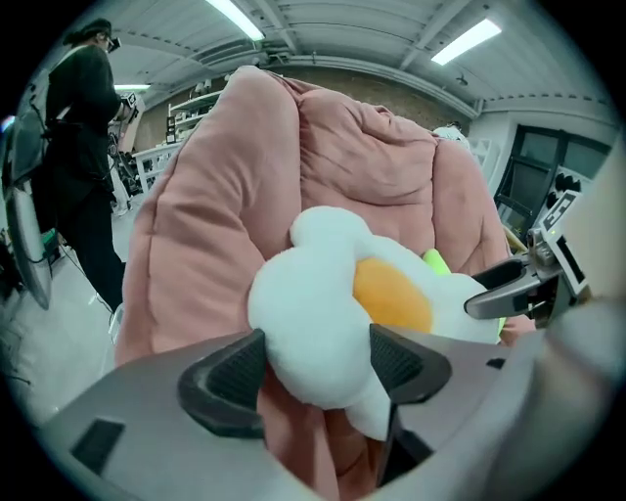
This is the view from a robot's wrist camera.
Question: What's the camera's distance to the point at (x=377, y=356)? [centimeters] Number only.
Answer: 7.6

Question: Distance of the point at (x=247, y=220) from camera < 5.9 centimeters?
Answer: no

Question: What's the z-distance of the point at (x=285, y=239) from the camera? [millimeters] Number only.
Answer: 180

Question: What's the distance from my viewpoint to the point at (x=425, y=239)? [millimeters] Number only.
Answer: 304

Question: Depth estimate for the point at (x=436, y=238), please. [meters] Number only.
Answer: 0.312

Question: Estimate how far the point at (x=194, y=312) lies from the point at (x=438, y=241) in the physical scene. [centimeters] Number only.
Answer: 45.9

